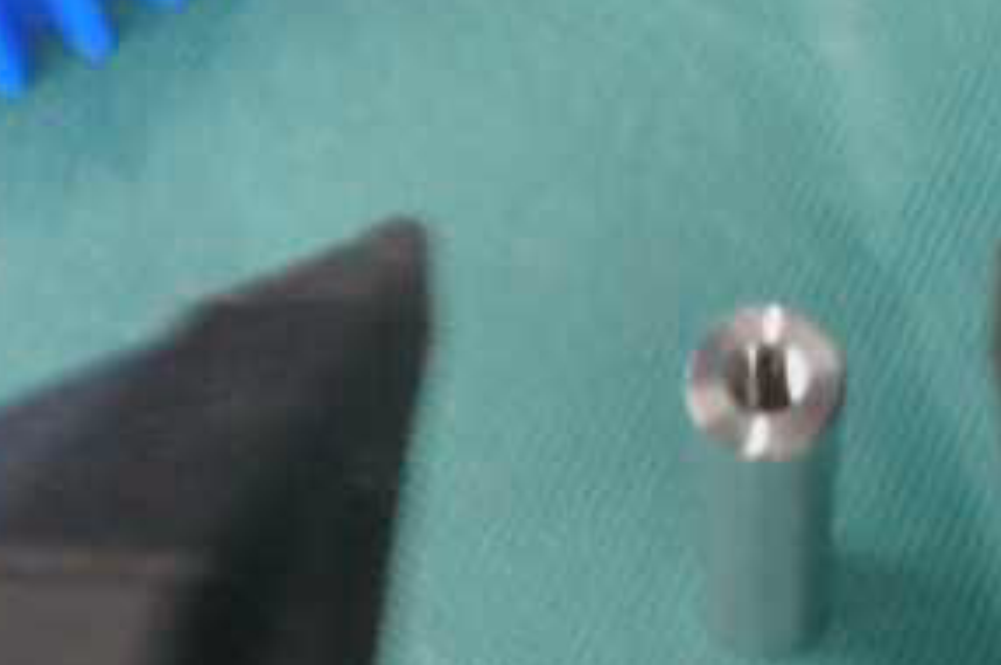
The distance between the lens and the shaft is 17.2 centimetres.
The shaft is approximately 1.0 centimetres in width.
